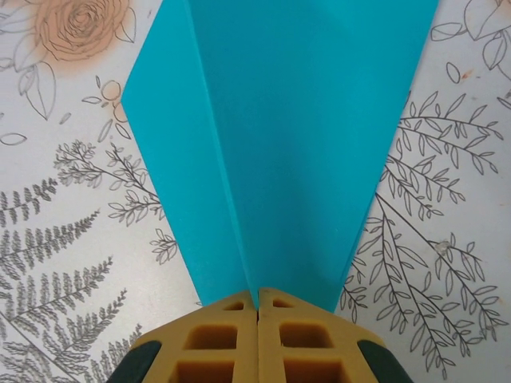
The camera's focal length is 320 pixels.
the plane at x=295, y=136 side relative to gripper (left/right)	right
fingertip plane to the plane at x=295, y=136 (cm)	3
